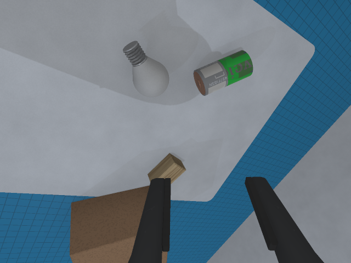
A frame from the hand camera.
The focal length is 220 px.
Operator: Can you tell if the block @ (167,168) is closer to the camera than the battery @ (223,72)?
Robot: No
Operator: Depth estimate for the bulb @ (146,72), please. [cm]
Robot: 17 centimeters
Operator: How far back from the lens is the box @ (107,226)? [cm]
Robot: 23 centimeters
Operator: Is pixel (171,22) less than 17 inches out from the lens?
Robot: Yes
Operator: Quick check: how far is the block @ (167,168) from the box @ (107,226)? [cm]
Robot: 9 centimeters
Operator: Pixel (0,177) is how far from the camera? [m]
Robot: 0.21 meters
